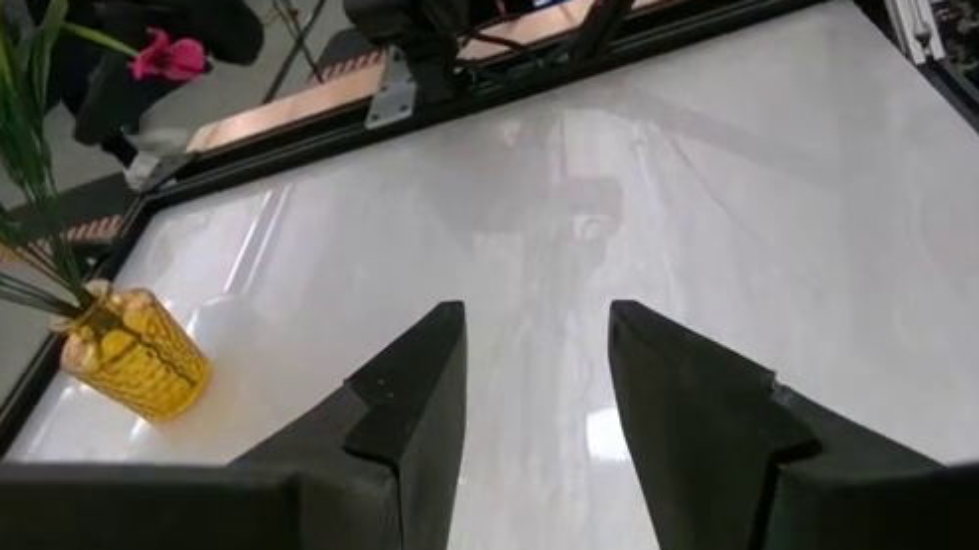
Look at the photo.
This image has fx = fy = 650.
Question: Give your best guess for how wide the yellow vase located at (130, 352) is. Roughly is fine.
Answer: About 7 cm across.

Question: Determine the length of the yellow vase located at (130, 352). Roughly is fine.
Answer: around 10 cm

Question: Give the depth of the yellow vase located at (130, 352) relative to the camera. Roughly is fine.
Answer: Estimated at 44 cm.

